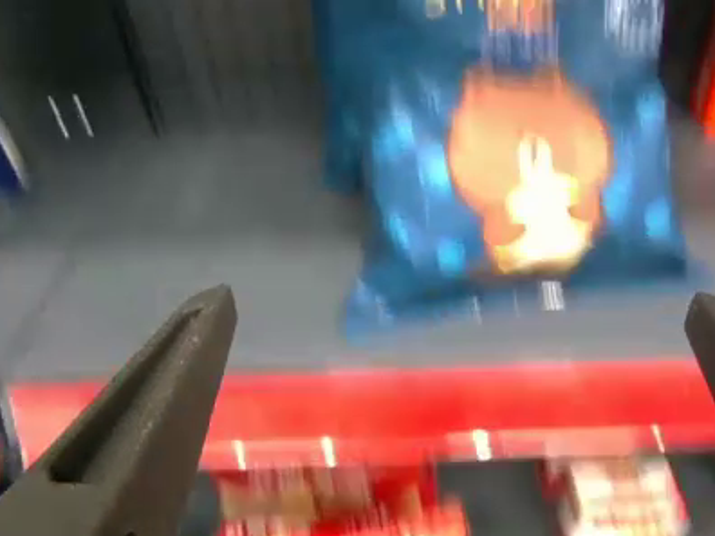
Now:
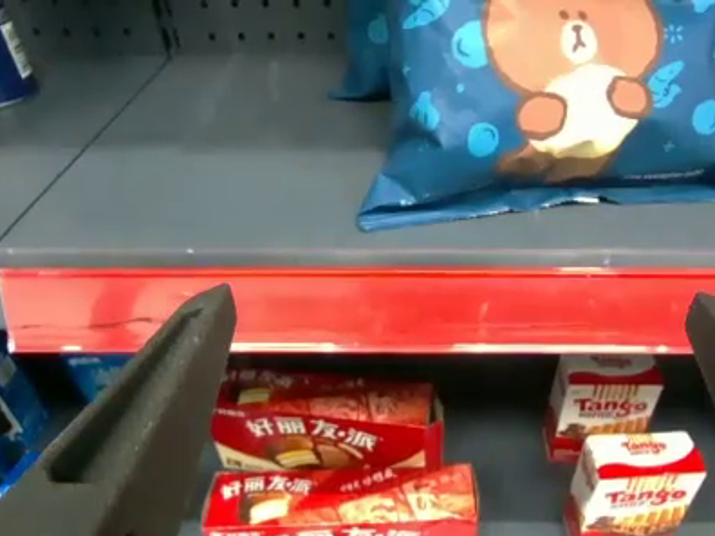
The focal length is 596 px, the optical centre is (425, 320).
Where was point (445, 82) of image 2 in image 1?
[412, 204]
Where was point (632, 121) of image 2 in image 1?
[590, 226]
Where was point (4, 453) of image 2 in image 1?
hidden
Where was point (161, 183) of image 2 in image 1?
[155, 287]
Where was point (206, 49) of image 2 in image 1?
[190, 128]
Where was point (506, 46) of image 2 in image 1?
[468, 169]
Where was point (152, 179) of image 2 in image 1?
[146, 283]
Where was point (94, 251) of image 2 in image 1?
[97, 370]
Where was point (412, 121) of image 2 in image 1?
[385, 236]
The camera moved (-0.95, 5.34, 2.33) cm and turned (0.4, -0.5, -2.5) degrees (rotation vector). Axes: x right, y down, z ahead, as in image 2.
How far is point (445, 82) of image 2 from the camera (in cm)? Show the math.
Same point in image 1: (412, 204)
Lens distortion: small
Corrected for the turn = (412, 204) rotated by (-0.4, 0.5, 2.5) degrees = (422, 208)
Disparity in y = 208 - 82 = 126 px
Pixels from centre = 208 - 320 = -112 px
Depth = (focal length * move down - pixels from centre * move ahead) / disparity = (596 * 5.34 - (-112) * 2.33) / 126 = (3182.64 - (-260.96)) / 126 = 3443.6 / 126 = 27.3 cm
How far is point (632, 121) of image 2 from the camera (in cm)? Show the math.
Same point in image 1: (590, 226)
Lens distortion: small
Corrected for the turn = (590, 226) rotated by (-0.4, 0.5, 2.5) degrees = (599, 237)
Disparity in y = 237 - 121 = 116 px
Pixels from centre = 237 - 320 = -83 px
Depth = (focal length * move down - pixels from centre * move ahead) / disparity = (596 * 5.34 - (-83) * 2.33) / 116 = (3182.64 - (-193.39)) / 116 = 3376.03 / 116 = 29.1 cm
